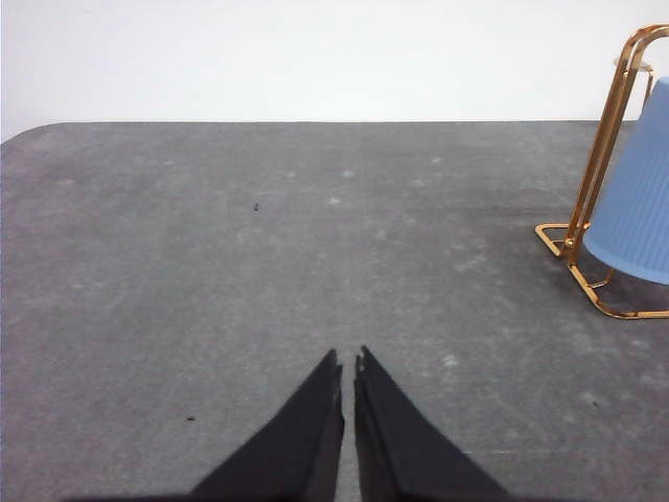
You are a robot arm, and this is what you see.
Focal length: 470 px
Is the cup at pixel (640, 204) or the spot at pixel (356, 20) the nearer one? cup at pixel (640, 204)
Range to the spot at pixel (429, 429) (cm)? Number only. 8.6
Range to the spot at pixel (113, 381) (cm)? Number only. 27.4
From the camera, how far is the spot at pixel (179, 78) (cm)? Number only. 66.9
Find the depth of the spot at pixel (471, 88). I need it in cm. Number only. 68.9
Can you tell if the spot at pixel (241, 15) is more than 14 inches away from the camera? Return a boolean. true
